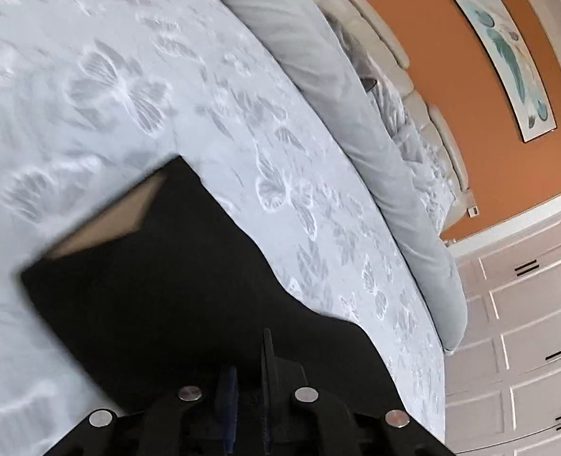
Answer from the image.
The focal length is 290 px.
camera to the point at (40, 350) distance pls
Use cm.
11.8 centimetres.
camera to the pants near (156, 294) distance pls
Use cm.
17.8 centimetres.
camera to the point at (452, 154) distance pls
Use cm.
168.1 centimetres.
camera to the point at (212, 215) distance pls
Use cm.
26.6 centimetres.
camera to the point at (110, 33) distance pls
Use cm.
27.0 centimetres.
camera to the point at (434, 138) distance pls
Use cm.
161.0 centimetres.
